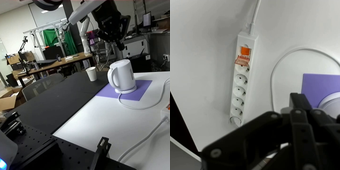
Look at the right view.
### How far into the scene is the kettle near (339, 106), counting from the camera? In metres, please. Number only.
0.44

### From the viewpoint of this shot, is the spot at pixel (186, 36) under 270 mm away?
no

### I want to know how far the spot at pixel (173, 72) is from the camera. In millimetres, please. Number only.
583

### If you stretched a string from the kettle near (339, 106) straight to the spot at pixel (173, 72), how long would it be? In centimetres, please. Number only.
52

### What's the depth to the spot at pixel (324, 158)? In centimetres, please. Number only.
8

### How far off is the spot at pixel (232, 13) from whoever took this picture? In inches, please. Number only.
17

